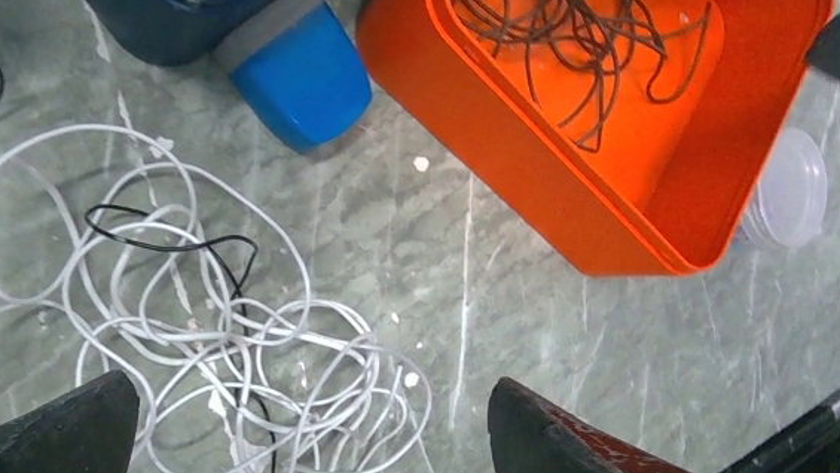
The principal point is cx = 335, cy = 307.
(1) Roughly where is the blue eraser relative to the camera, in metres? Use x forward, y left, z up for the axes and give x, y, z.
Solution: (0.231, 0.017, 0.090)
